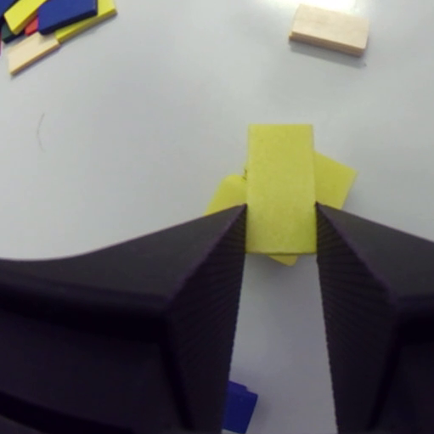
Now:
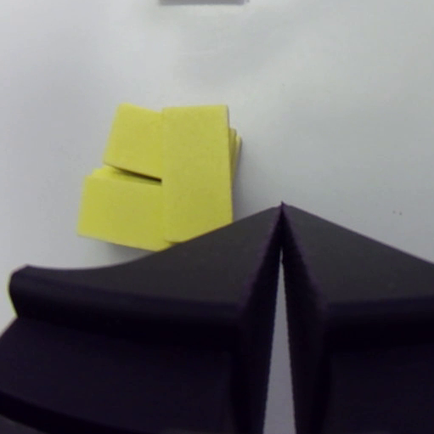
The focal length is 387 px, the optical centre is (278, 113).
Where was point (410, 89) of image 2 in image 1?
out of view
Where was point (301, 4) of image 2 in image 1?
[405, 76]
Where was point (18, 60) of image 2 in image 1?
[151, 64]
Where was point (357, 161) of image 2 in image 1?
[423, 214]
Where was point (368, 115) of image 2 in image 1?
out of view
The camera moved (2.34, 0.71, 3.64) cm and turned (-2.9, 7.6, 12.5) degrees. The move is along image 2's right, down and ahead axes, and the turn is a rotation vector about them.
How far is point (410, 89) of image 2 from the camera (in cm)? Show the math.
Match in image 1: out of view, so can't triangulate
Depth ≈ 15.5 cm
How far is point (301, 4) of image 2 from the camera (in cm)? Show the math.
Match in image 1: (405, 76)
Lens distortion: too large to triangulate
Depth ≈ 16.5 cm
